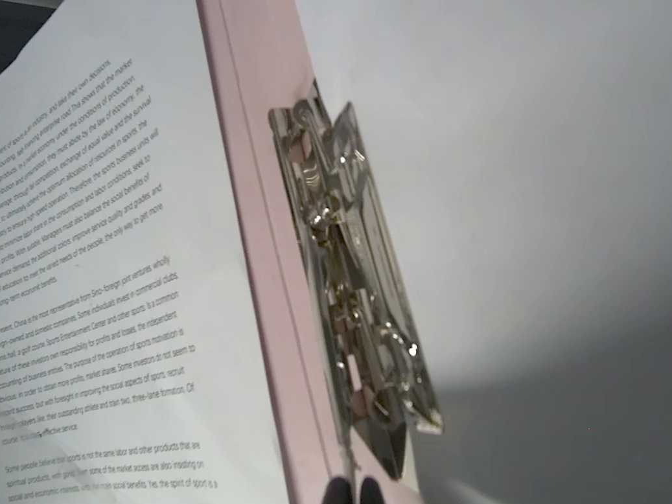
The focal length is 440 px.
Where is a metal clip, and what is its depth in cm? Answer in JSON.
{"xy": [376, 368], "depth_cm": 9.9}
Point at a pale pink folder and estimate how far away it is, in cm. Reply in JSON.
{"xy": [247, 9], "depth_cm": 13.2}
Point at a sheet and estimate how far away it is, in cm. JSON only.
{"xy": [109, 424], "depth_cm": 17.9}
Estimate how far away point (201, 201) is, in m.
0.150
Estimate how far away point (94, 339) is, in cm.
18.3
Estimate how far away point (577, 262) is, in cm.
6.3
